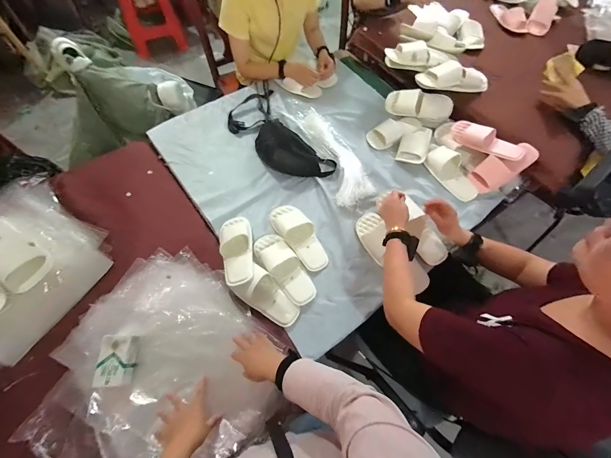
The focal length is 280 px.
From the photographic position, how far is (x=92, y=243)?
30.37 inches

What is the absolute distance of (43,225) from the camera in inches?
29.62

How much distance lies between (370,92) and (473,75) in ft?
1.145

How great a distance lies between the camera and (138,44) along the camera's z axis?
2.021 m

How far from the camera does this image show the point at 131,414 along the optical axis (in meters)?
0.596

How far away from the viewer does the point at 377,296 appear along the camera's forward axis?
75.8 cm

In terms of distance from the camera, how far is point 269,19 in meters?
1.034

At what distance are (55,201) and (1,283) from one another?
0.841ft

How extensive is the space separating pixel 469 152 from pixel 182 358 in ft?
3.440

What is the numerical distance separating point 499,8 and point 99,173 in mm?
1714

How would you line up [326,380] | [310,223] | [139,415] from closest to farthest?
[326,380] → [139,415] → [310,223]

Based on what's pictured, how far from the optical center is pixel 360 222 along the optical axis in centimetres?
85.3

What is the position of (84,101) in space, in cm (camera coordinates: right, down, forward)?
(-94.3, -54.6, 118.3)

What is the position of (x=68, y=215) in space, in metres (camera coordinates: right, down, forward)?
(-0.678, -0.040, 0.793)

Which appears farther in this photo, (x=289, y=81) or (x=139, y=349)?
(x=289, y=81)

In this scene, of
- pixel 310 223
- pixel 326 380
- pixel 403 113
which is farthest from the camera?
pixel 403 113

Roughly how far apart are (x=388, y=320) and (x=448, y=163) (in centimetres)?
58.8

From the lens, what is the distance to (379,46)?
41.28 inches

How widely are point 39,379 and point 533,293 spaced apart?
108.7cm

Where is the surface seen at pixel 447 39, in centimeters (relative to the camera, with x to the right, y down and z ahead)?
(50.6, -67.6, 98.7)

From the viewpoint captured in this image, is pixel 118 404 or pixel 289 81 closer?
pixel 118 404

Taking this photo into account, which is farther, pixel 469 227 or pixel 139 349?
pixel 469 227

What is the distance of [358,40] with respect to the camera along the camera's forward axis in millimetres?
1128
